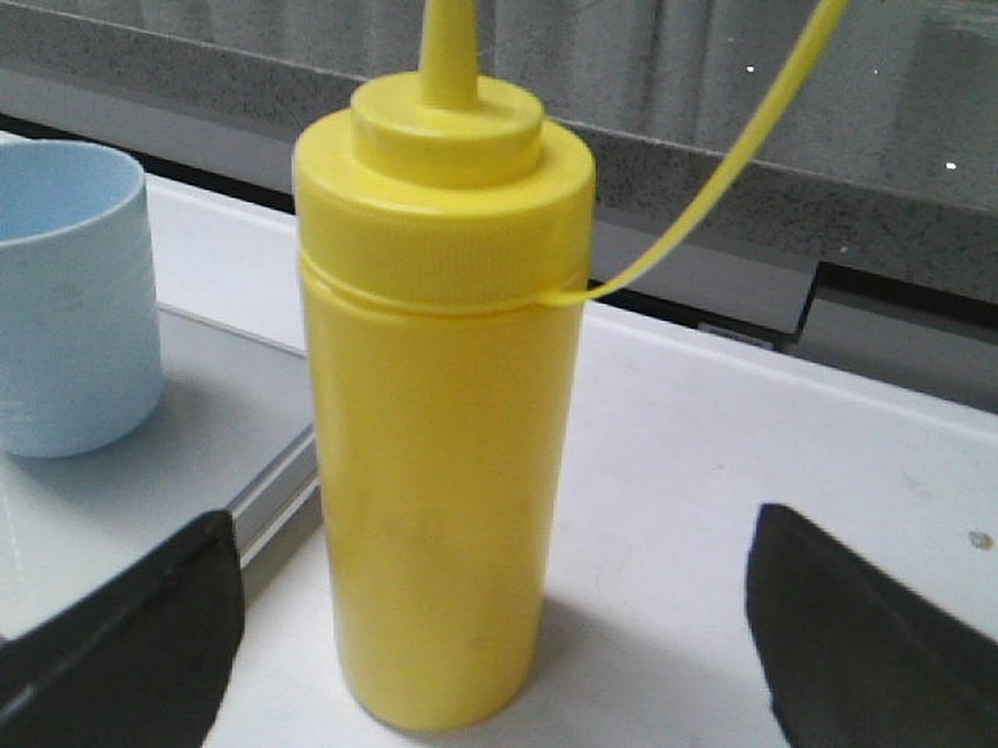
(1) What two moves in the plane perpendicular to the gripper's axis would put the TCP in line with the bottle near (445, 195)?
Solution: It's 0.012 m to the left and 0.050 m up.
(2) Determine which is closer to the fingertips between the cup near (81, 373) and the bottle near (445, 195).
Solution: I'd say the bottle.
